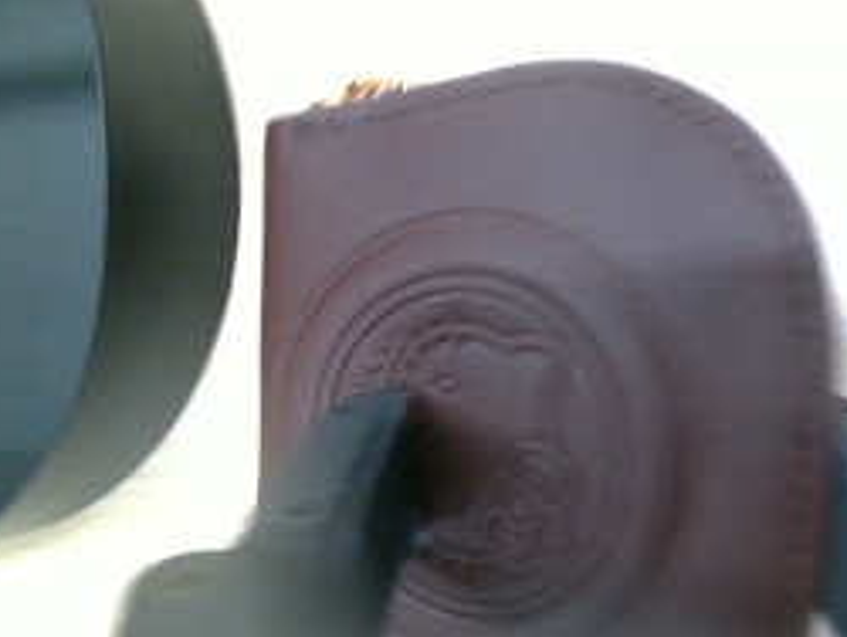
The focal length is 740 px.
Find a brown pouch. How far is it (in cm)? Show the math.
Location: (540, 255)
Edge pixels: (262, 433), (828, 433)
Apparent size = 828 - 262 = 566 px
Actual size ≈ 7.0 cm
Depth = focal length · actual size / apparent size = 740 · 7.0 / 566 = 9.2 cm
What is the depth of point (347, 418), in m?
0.085
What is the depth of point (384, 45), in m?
0.126
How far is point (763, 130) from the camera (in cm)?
11.3
